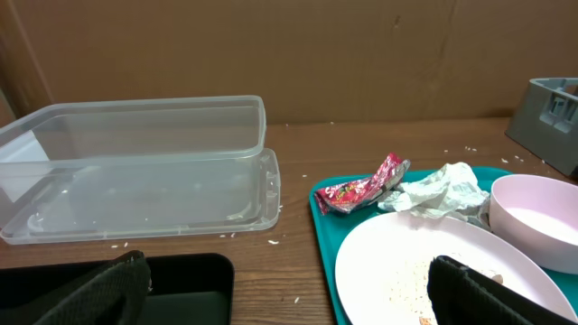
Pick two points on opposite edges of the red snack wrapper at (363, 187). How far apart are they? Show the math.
True size ≈ 13.3 cm
Opposite edges: (320, 209), (409, 164)
Size in pixels = sqrt((409 - 320)^2 + (209 - 164)^2) = 100 px
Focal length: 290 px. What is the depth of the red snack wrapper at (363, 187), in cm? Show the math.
Distance = focal length * true size / size in pixels = 290 * 13.3 / 100 = 38.6 cm
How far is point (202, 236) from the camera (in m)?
0.338
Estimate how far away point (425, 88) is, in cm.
59.6
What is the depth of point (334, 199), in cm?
36.3
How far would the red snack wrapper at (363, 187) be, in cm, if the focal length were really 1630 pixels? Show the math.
Distance = focal length * true size / size in pixels = 1630 * 13.3 / 100 = 216.8 cm
